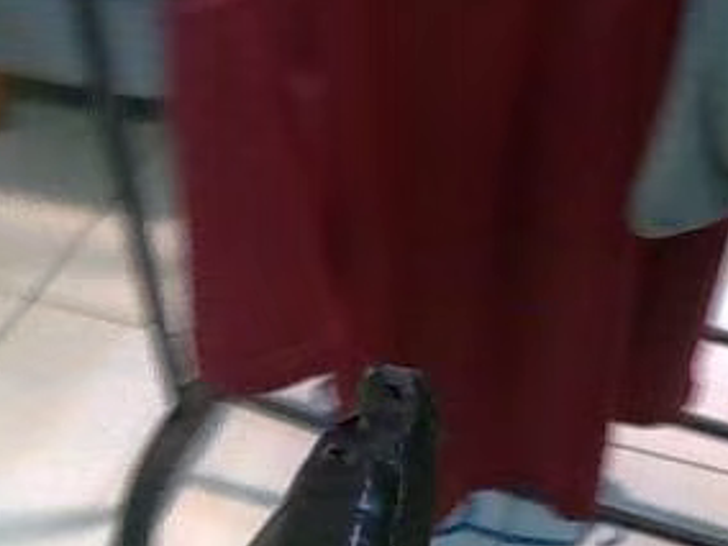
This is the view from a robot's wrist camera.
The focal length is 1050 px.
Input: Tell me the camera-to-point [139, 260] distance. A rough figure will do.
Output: 0.82 meters
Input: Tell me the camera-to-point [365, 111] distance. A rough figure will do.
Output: 0.45 meters
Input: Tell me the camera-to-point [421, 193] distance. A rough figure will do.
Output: 0.49 meters
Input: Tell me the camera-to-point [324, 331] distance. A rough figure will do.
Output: 0.51 meters
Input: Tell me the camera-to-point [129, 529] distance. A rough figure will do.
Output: 0.87 meters
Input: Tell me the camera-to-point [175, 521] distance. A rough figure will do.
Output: 0.96 meters
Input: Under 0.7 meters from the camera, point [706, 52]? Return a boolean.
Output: True
